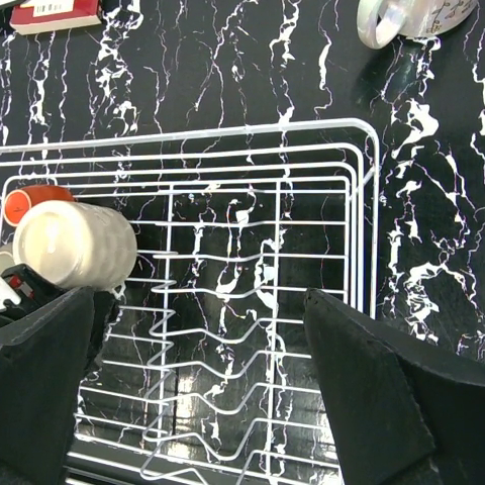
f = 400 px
To reach the orange cup at column 21, row 199, the hand has to go left.
Seen from the wrist camera, the cream mug at column 405, row 17 is offset from the fingertips by 0.18 metres to the right.
